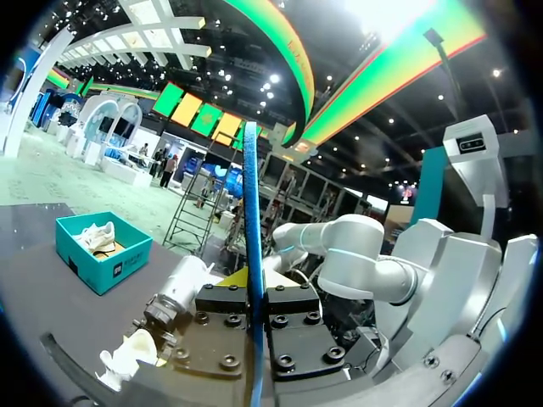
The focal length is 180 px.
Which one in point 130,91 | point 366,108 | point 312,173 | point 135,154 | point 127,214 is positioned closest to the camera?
point 312,173

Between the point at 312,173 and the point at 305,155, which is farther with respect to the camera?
the point at 305,155

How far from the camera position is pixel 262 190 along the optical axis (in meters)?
2.39

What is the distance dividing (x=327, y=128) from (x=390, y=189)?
3.79 metres

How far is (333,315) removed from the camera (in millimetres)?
2097

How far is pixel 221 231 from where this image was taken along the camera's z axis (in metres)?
4.64

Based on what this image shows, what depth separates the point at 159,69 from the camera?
4740 millimetres

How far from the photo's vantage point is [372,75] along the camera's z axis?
9.125 feet

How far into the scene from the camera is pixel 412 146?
13.716ft

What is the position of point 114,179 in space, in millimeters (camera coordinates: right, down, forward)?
(-4678, -734, 4049)

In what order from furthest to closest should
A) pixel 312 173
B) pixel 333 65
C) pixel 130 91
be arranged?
pixel 130 91 > pixel 333 65 > pixel 312 173

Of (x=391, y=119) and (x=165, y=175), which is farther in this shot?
(x=165, y=175)

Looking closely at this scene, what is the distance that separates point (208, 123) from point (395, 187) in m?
8.12

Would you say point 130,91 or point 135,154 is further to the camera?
point 130,91

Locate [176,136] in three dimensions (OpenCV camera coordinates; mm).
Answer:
(-3496, -2608, 6133)

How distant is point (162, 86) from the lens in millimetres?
5627

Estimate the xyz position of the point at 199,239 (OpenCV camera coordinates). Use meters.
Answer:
(-1.326, 0.734, 3.406)

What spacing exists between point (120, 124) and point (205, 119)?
334.7 cm

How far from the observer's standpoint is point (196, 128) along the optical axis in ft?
20.44

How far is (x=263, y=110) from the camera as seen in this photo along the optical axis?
252.30 inches

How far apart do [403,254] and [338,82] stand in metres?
5.19

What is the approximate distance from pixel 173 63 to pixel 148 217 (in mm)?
5784

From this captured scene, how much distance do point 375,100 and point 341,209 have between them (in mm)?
3336
